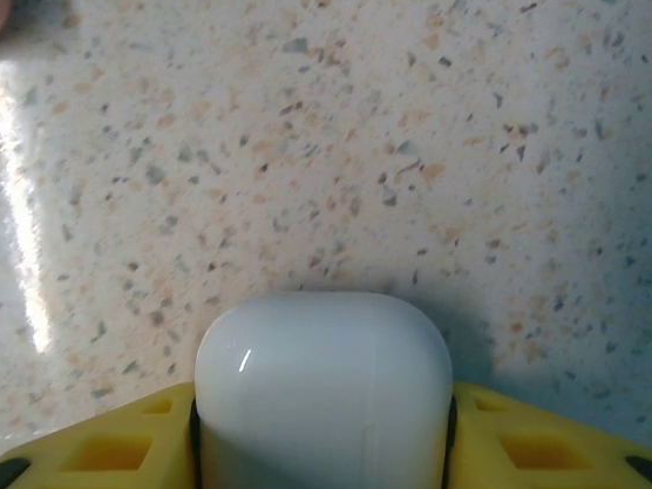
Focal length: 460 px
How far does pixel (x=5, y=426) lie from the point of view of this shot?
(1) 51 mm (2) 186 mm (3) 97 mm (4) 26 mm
3
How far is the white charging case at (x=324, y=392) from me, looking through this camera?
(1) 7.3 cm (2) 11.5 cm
1
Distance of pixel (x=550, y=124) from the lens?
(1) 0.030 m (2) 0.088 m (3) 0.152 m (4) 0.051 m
2
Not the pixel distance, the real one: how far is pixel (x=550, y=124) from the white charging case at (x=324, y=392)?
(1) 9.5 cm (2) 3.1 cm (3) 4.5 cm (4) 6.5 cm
4
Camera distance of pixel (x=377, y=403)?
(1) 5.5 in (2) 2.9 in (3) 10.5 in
2
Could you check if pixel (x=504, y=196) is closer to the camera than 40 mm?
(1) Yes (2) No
2
